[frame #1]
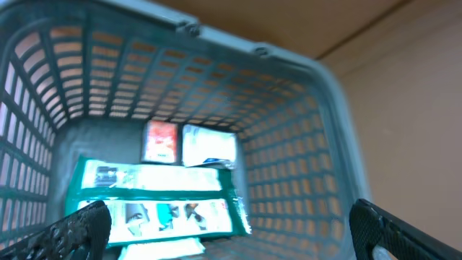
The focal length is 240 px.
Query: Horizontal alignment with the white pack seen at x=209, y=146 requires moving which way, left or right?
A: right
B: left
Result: B
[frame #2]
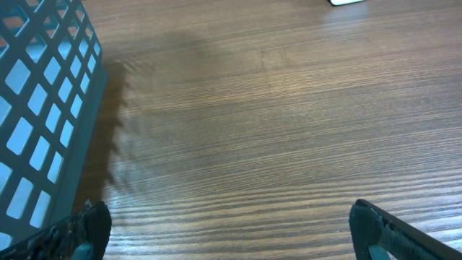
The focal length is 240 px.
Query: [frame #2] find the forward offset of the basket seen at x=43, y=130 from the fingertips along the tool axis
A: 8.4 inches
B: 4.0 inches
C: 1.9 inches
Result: B
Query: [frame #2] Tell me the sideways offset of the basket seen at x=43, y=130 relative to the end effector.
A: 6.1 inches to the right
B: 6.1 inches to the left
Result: B
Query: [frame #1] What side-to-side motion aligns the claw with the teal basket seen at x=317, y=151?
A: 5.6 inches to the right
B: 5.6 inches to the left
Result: A
